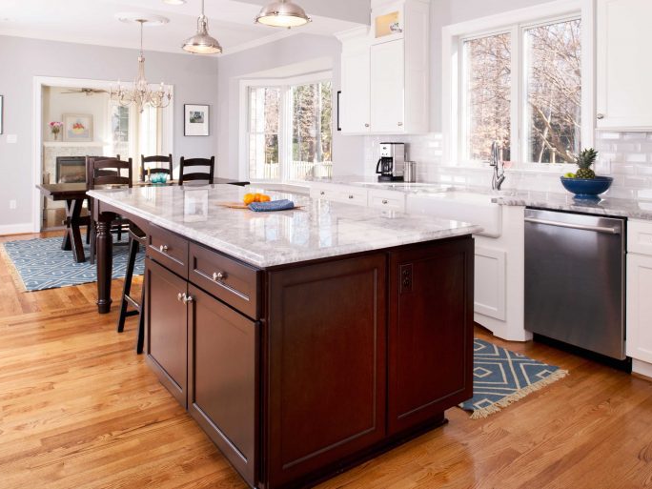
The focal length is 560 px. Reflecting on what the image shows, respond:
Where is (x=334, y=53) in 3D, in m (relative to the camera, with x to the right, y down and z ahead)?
(0.09, -2.09, 6.14)

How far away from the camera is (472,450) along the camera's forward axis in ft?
7.43

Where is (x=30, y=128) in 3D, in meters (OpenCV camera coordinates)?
(-3.93, -1.55, 7.42)

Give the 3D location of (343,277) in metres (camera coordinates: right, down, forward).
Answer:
(0.06, 0.12, 1.94)

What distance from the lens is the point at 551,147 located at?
162 inches

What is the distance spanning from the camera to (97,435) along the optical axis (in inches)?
93.0

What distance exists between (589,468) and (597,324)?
114 cm

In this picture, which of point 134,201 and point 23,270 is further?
point 23,270

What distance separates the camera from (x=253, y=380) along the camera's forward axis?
1.81m

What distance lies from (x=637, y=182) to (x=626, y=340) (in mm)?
1099

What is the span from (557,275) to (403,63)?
237 centimetres

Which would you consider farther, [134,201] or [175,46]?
[175,46]

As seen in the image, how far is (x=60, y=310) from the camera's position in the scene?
4.14 metres

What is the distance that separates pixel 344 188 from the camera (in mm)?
4982

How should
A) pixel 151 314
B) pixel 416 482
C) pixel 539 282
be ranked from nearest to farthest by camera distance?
pixel 416 482 < pixel 151 314 < pixel 539 282

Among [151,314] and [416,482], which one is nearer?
[416,482]

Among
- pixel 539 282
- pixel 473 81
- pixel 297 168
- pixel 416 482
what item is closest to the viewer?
pixel 416 482

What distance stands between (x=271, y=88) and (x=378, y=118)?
358cm

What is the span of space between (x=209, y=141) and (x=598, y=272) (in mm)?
6925

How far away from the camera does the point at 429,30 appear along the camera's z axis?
15.8 feet

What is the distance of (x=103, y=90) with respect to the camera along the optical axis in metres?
8.29

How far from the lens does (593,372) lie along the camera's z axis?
3068mm

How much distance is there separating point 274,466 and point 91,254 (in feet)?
14.8
